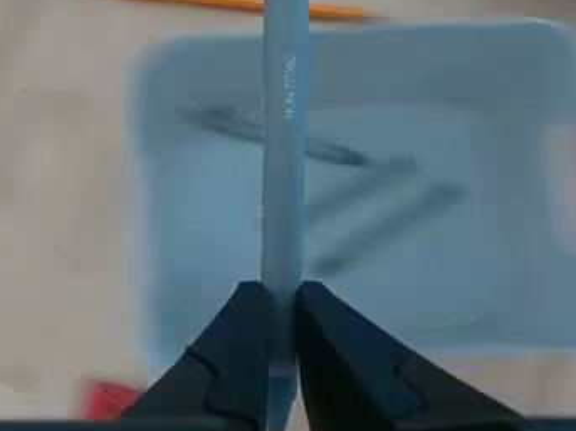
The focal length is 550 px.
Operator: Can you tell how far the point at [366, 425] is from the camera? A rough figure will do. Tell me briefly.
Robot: Estimated at 66 millimetres.
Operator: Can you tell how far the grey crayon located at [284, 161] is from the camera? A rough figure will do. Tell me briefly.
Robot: Estimated at 99 millimetres.
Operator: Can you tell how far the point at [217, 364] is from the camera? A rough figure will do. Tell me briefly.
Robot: Estimated at 70 millimetres.
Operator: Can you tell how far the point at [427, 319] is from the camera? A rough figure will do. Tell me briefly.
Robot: Estimated at 290 millimetres.
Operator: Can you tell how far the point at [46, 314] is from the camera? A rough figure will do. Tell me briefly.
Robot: Estimated at 258 millimetres.
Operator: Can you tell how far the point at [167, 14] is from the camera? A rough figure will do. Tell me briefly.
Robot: Estimated at 292 millimetres.
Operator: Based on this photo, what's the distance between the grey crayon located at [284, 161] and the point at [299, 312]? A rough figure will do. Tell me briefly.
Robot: Roughly 27 millimetres.
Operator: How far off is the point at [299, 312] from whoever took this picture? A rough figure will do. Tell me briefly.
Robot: Somewhere near 96 millimetres.
